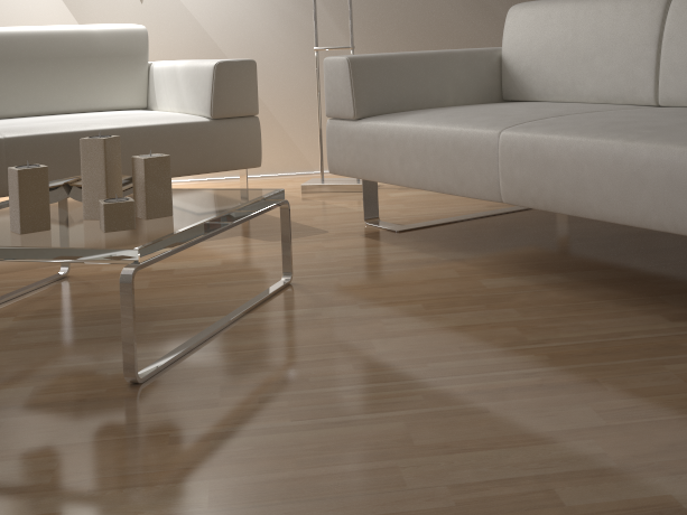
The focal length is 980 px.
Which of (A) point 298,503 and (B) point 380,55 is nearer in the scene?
(A) point 298,503

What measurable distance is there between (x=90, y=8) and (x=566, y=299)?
9.77 feet

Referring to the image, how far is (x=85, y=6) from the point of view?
445 cm

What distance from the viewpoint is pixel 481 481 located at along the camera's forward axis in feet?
4.82

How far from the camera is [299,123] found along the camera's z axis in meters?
4.68

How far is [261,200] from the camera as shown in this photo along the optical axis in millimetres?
2437

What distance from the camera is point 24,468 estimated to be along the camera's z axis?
160 centimetres

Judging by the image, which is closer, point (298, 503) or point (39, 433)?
point (298, 503)

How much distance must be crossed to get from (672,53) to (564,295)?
852 millimetres

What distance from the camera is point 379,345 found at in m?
2.09

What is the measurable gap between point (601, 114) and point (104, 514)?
165 cm

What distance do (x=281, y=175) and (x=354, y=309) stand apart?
7.95ft

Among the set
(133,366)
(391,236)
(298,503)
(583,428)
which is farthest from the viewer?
(391,236)

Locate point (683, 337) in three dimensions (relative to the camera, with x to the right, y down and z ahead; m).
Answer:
(0.68, 0.16, 2.03)

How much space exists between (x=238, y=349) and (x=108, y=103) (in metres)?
2.00

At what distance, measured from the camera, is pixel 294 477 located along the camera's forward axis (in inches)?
59.8

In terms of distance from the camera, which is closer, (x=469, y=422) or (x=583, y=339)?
(x=469, y=422)

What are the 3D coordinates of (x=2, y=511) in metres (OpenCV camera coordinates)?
(-0.47, 0.34, 1.47)

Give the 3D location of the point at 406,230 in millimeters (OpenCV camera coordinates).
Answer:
(204, -90, 3250)

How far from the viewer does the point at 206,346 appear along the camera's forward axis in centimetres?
215

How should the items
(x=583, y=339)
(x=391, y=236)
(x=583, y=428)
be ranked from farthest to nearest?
(x=391, y=236) → (x=583, y=339) → (x=583, y=428)

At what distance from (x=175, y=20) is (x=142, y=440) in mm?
3185

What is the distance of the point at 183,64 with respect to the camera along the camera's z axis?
3632 millimetres
